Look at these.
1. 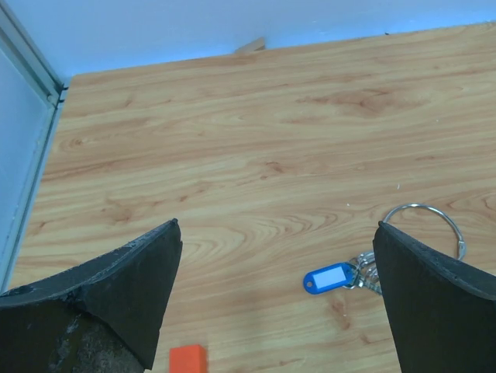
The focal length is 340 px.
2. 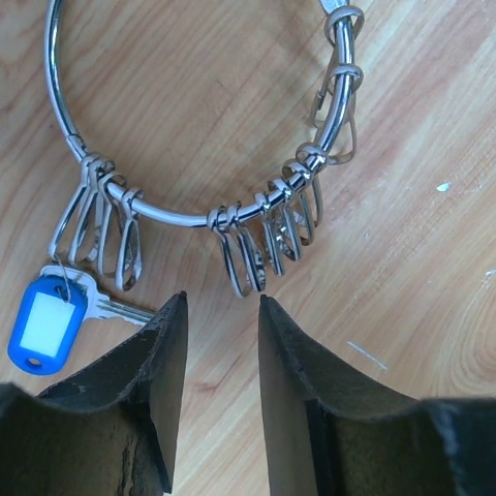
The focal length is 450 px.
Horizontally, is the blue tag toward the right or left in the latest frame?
left
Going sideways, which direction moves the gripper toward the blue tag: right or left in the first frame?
right
